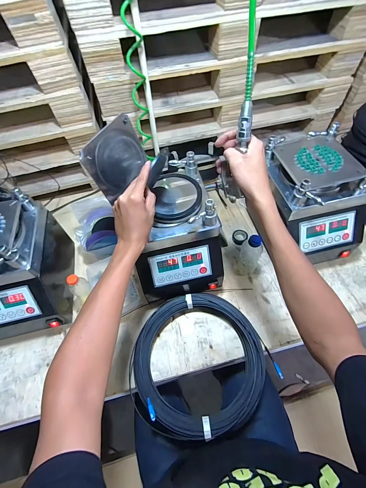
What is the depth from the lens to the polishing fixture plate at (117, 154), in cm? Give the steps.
Edge pixels: (86, 171), (135, 131)
Actual span across the view ~ 14.8 cm
Span in pixels = sqrt((135 - 86)**2 + (171 - 131)**2) = 63 px
Focal length ~ 230 px
Depth = focal length * actual span / span in pixels = 230 * 14.8 / 63 = 54.0 cm
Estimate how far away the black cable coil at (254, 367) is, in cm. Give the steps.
Edge pixels: (196, 293), (196, 442)
Actual span across the view ~ 37.0 cm
Span in pixels = 442 - 293 = 149 px
Depth = focal length * actual span / span in pixels = 230 * 37.0 / 149 = 57.1 cm
